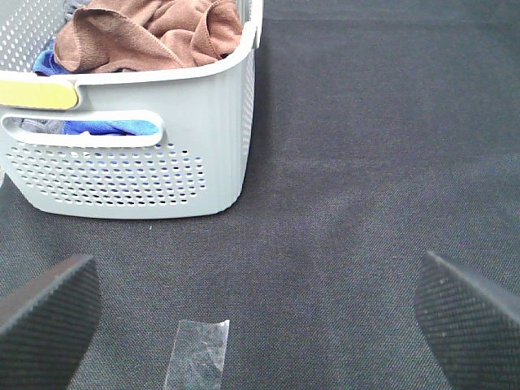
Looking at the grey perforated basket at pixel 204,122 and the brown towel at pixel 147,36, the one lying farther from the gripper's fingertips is the brown towel.
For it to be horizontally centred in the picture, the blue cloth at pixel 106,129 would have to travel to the right.
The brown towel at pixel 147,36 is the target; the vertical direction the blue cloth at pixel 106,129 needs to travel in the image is up.
